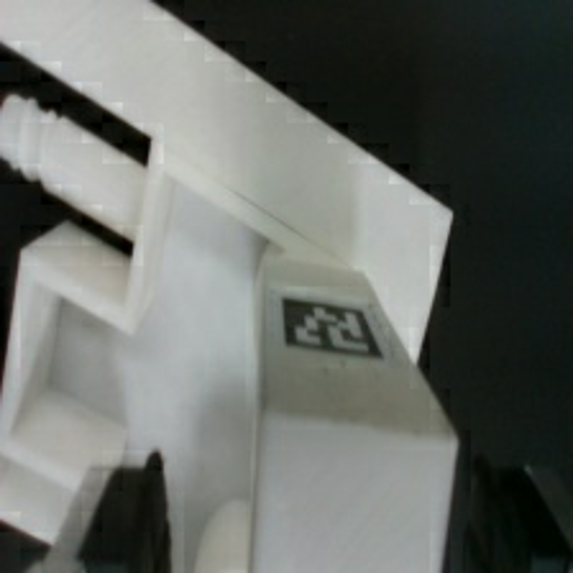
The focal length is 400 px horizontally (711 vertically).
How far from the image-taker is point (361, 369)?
7.9 cm

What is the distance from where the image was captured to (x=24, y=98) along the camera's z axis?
0.14 metres

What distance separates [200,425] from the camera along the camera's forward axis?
0.542 ft

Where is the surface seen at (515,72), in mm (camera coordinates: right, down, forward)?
(87, -45, 156)

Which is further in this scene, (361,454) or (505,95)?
(505,95)

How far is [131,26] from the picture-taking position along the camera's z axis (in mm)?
116

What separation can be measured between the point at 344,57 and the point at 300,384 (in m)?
0.10

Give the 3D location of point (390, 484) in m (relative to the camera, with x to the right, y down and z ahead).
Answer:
(0.016, 0.018, 0.065)

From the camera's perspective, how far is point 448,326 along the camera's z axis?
16.8cm

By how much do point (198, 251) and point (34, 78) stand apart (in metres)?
0.07

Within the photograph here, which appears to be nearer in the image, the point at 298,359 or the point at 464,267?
the point at 298,359

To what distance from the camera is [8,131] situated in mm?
129

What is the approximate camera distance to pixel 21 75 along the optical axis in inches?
5.55

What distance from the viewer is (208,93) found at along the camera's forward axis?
121mm

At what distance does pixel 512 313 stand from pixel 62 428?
178mm

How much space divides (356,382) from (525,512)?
0.110 ft

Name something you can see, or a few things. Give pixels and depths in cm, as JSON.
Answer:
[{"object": "flat white slab", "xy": [282, 180], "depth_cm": 12.6}, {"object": "tagged block", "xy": [346, 410], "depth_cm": 6.6}]

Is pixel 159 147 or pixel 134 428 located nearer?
pixel 159 147
